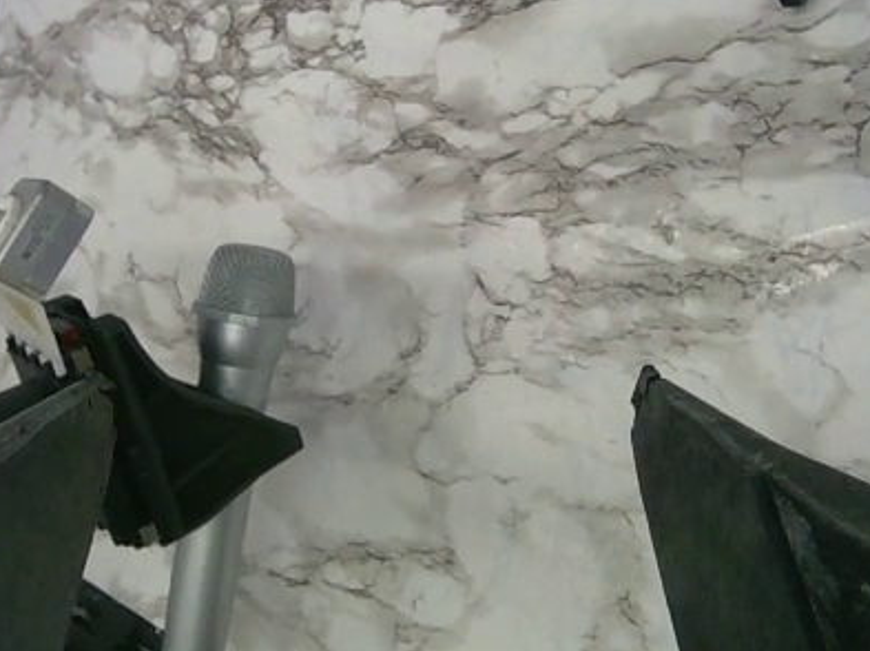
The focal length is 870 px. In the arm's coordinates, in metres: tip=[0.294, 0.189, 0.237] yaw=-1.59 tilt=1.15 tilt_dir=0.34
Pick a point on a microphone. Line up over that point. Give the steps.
Microphone: pixel (246, 297)
Spot straight below the gripper: (764, 407)
Error right in the image: about -0.201 m
Error up in the image: about 0.052 m
Image right, in the arm's axes = (cos(yaw), sin(yaw)) = (cos(-1.59), sin(-1.59)) = (-0.019, -1.000)
Image up, in the arm's axes = (-sin(yaw), cos(yaw)) = (1.000, -0.019)
Move = error right * image right + error up * image up = -0.201 * (-0.019, -1.000) + 0.052 * (1.000, -0.019) = (0.056, 0.200) m
Target = tip + move = (0.294, 0.189) + (0.056, 0.200) = (0.350, 0.389) m
Length of the move = sqrt(0.056^2 + 0.200^2) = 0.208 m
Lined up before moving (within 0.02 m)? 0.208 >= 0.02, so no
